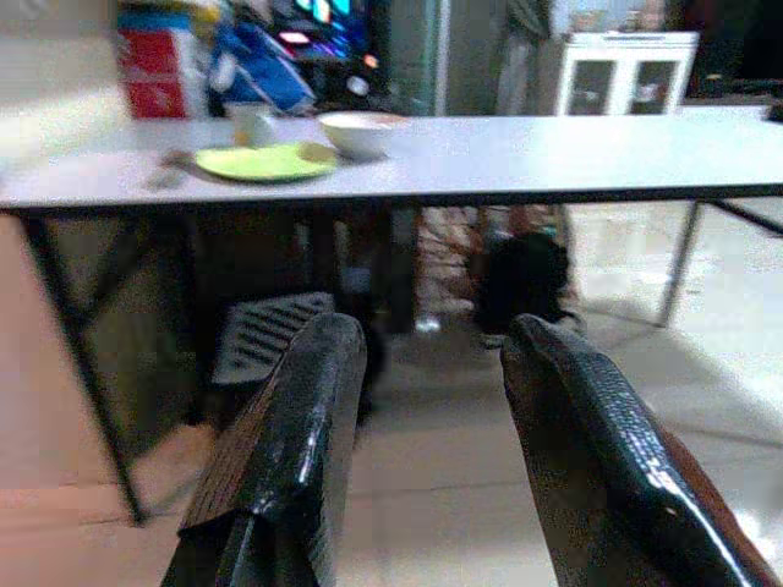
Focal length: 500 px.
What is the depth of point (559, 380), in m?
0.074
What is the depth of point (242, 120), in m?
0.863
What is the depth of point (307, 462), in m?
0.060
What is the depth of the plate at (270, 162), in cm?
77.0
